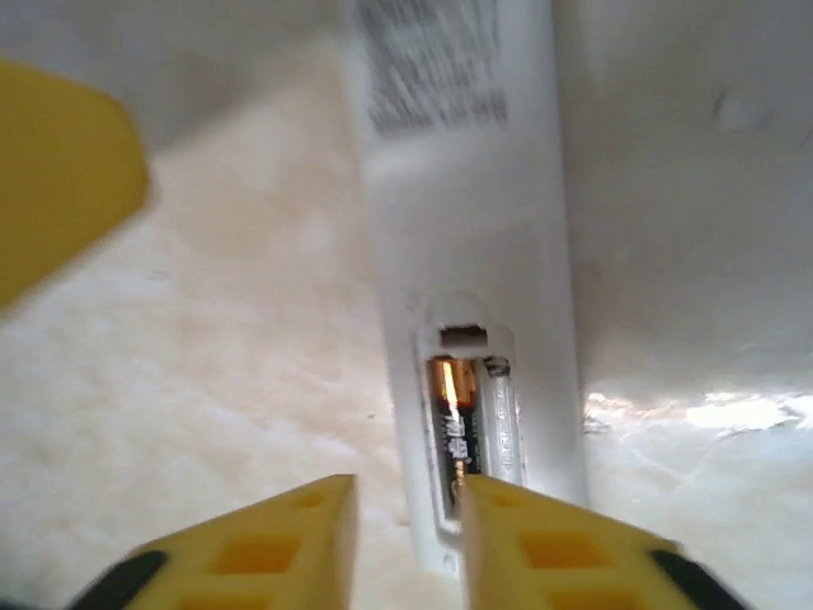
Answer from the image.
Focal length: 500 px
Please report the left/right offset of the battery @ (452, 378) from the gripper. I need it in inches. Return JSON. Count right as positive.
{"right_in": 0.4}
